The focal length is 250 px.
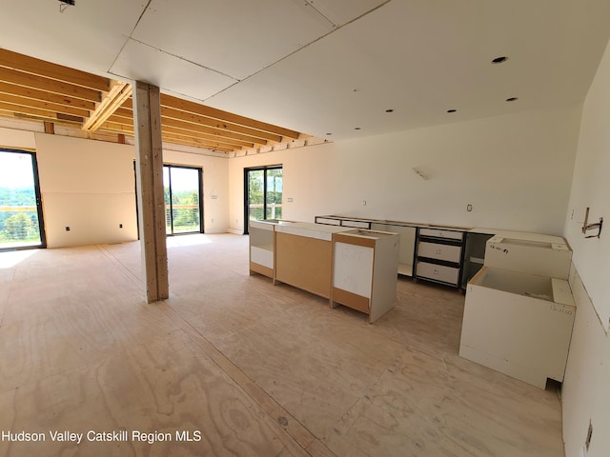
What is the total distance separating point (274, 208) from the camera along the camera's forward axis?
7633mm

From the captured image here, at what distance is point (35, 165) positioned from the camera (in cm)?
547

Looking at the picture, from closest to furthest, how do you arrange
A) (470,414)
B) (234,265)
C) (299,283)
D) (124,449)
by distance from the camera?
(124,449), (470,414), (299,283), (234,265)

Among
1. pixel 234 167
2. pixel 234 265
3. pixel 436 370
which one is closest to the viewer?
pixel 436 370

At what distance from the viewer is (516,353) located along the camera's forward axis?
192cm

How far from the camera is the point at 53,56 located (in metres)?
2.37

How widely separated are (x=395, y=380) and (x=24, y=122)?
8.18 meters

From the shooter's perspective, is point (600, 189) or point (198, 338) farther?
point (198, 338)

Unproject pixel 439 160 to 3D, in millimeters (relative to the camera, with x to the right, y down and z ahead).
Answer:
(2279, -1151, 4191)

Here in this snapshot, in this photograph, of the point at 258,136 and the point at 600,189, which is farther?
the point at 258,136

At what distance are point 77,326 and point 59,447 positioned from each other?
5.03 feet

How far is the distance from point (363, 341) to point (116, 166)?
7314mm

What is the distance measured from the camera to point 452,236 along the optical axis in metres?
3.62

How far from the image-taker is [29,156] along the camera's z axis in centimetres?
543

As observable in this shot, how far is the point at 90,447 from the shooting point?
1316 mm

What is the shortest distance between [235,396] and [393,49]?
2.90 meters

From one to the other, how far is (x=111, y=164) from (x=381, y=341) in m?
7.47

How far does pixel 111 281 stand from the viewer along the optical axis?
3.74 metres

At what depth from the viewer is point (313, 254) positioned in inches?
125

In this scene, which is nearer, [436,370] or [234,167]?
[436,370]

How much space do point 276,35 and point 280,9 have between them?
0.96 ft

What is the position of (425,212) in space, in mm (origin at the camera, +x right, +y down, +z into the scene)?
(2145, -280, 4414)

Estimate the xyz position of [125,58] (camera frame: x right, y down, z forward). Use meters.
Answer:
(-1.69, -1.60, 2.33)
